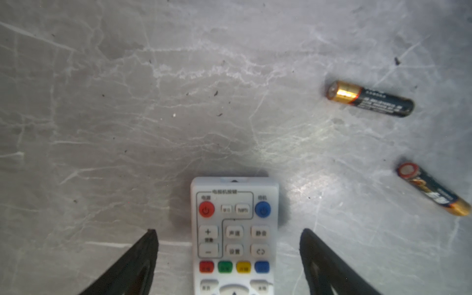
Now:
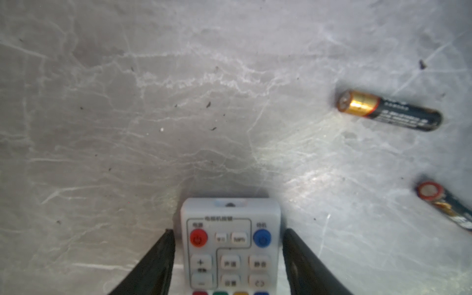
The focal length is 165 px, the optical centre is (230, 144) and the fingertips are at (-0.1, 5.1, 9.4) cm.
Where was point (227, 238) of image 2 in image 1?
[232, 209]
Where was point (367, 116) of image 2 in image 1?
[352, 103]
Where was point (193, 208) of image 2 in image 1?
[201, 184]
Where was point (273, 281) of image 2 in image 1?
[273, 250]
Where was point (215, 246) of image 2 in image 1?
[221, 217]
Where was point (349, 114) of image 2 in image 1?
[337, 102]
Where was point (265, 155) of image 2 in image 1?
[265, 139]
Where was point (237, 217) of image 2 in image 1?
[241, 191]
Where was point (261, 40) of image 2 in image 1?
[262, 39]
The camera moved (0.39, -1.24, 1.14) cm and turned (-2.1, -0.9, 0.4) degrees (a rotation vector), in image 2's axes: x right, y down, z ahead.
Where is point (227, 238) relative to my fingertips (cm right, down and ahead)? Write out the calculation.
Same point in image 1: (232, 209)
Lens distortion: small
Without the rotation = (232, 209) rotated by (2.1, 0.9, -0.4) degrees = (235, 202)
Shift in y = 202 - 238 = -36 px
Pixels from centre = 202 - 144 = 58 px
Depth = (focal length * move down - pixels from centre * move ahead) / shift = (165 * (-1.24) - 58 * 1.14) / (-36) = (-204.6 - 66.12) / (-36) = -270.72 / (-36) = 7.5 cm
Right of the camera ≈ -0.1 cm
Down from the camera ≈ 4.0 cm
From the fingertips = (right, down, depth) - fingertips = (-0.1, 4.0, 7.5) - (-0.1, 5.1, 9.4) = (0.0, -1.1, -1.9) cm
Would the fingertips close on that exact spot? no
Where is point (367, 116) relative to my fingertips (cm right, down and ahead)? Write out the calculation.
Same point in image 1: (352, 103)
Lens distortion: small
Without the rotation = (352, 103) rotated by (2.1, 0.9, -0.4) degrees = (357, 95)
Shift in y = 95 - 116 = -21 px
Pixels from centre = 95 - 144 = -49 px
Depth = (focal length * move down - pixels from centre * move ahead) / shift = (165 * (-1.24) - (-49) * 1.14) / (-21) = (-204.6 - (-55.86)) / (-21) = -148.74 / (-21) = 7.1 cm
Right of the camera = (x - centre x) * depth / focal length = (367 - 230) * 7.1 / 165 = 5.9 cm
Down from the camera = (y - centre y) * depth / focal length = (116 - 144) * 7.1 / 165 = -1.2 cm
From the fingertips = (right, down, depth) - fingertips = (5.9, -1.2, 7.1) - (-0.1, 5.1, 9.4) = (6.0, -6.3, -2.3) cm
Would the fingertips close on that exact spot? no
